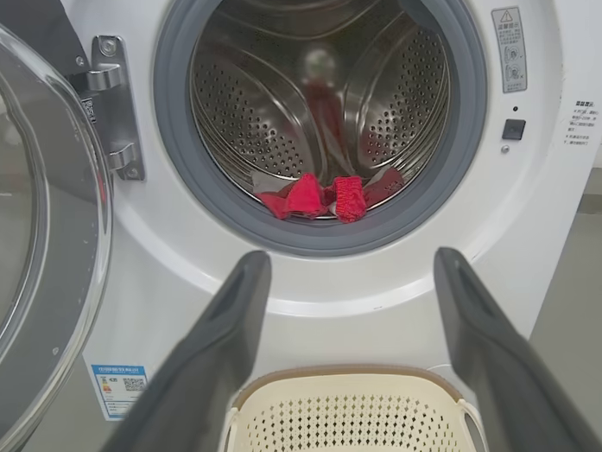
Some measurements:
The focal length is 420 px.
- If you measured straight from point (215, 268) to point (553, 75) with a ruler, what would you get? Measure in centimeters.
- Roughly 41.6cm.
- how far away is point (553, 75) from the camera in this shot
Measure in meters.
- I'd estimate 0.374m.
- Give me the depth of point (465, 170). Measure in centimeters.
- It's 44.6cm away.
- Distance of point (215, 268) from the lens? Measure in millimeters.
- It's about 518mm away.
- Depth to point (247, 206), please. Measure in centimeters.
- Its depth is about 49.7cm.
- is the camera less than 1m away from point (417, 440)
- yes
